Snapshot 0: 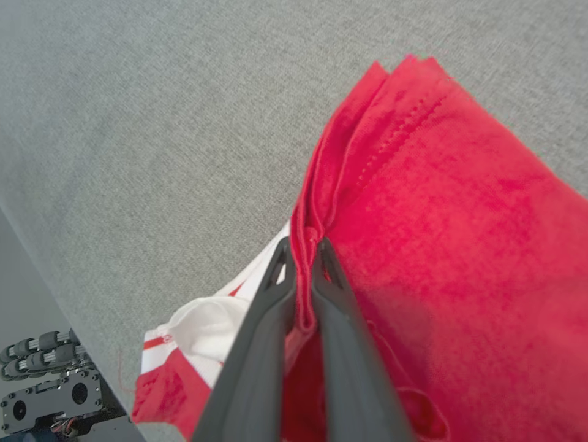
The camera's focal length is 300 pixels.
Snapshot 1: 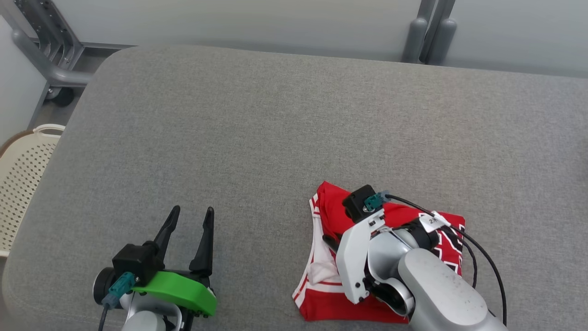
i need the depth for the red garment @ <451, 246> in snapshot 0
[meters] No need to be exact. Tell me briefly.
Somewhere near 0.12 m.
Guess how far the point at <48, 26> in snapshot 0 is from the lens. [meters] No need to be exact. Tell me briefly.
0.23 m.
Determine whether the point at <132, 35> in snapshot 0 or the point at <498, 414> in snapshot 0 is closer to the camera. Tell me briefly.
The point at <498, 414> in snapshot 0, it seems.
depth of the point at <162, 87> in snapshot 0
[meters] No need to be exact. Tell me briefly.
Estimated at 0.18 m.
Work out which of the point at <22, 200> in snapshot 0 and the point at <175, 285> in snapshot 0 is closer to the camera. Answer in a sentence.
The nearer one is the point at <175, 285> in snapshot 0.
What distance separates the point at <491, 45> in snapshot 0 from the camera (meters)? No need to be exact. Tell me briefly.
Somewhere near 0.13 m.
